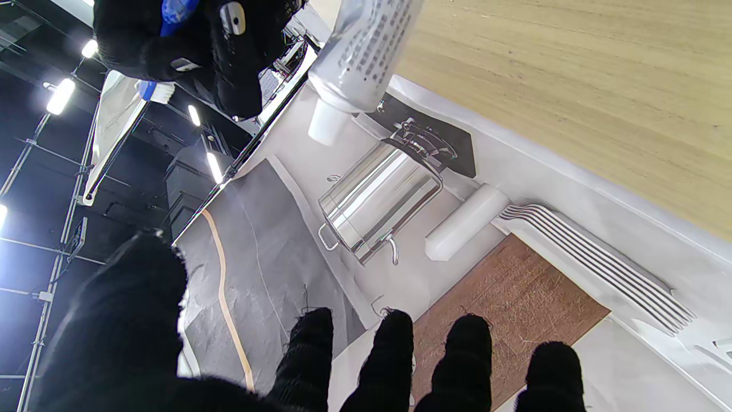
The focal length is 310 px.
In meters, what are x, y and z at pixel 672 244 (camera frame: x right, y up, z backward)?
(0.403, -0.033, -0.395)

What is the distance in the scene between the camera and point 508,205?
532 mm

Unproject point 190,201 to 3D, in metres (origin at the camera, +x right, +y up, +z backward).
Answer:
(-2.309, 0.226, -4.272)

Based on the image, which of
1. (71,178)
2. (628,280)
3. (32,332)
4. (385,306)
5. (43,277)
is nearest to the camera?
(628,280)

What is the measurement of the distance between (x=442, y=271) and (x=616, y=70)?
1.202 ft

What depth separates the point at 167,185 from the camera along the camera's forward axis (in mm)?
4591

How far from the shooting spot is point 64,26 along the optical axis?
14.012 ft

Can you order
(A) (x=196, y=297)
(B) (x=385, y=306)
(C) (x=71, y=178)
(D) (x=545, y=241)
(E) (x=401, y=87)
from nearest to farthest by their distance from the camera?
(D) (x=545, y=241) → (B) (x=385, y=306) → (E) (x=401, y=87) → (A) (x=196, y=297) → (C) (x=71, y=178)

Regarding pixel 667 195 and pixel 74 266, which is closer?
pixel 667 195

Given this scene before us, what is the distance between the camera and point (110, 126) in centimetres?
151.9

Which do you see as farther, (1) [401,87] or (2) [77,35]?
(2) [77,35]

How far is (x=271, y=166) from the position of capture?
3.481 feet

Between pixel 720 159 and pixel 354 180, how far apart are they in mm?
614

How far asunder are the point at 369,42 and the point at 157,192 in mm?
5283

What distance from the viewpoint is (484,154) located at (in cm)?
59.4

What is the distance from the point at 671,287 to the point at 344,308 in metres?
0.496

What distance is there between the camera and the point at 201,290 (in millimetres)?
1014

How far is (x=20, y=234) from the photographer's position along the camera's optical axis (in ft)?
10.220

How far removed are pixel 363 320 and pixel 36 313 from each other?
3.688m

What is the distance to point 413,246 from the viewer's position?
0.600 meters

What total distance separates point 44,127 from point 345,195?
204.43 inches

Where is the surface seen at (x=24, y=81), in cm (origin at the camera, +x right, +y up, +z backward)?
(-422.0, 172.8, -385.6)
